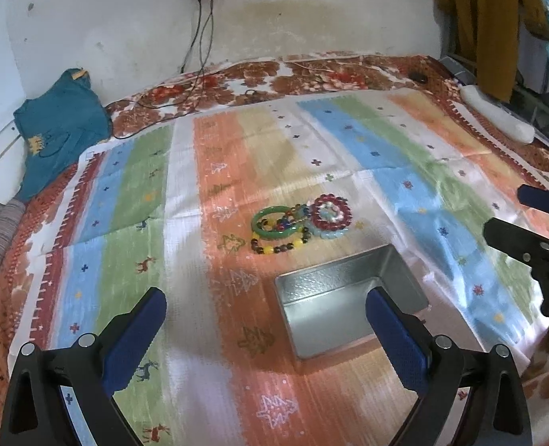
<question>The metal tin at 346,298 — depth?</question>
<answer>approximately 28.0 centimeters</answer>
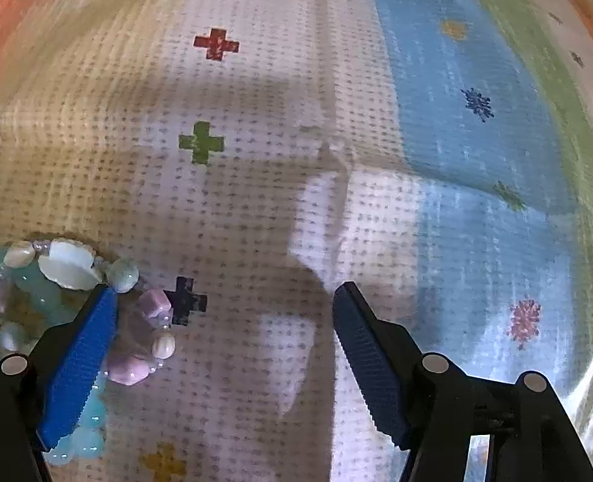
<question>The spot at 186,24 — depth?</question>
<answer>approximately 14.6 centimeters</answer>
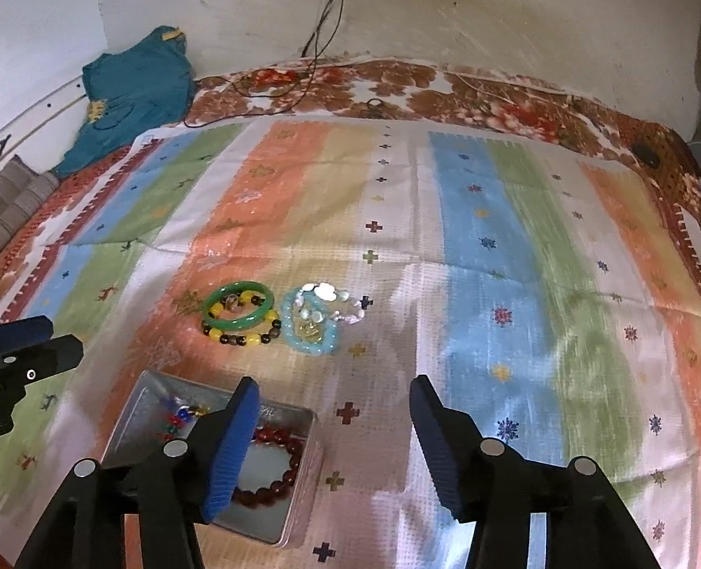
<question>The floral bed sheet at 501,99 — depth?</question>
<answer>approximately 67.1 centimeters</answer>
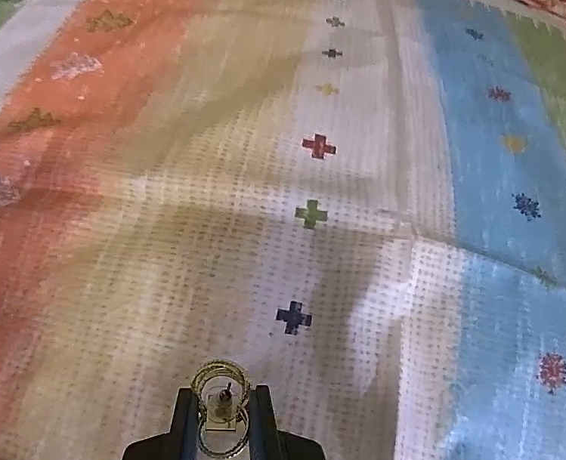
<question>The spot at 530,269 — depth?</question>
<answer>approximately 24.4 centimeters</answer>
